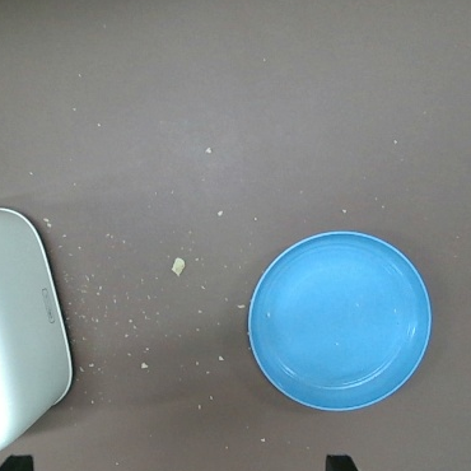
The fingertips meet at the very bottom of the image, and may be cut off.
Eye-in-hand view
<question>Quick one: lateral offset from the jaws to the toaster at <12, 312>?
(A) left by 169 mm
(B) right by 169 mm</question>
<answer>A</answer>
<question>Still short of the toaster at <12, 312> after the jaws advance 110 mm straight ahead?
(A) Yes
(B) No</question>
<answer>A</answer>
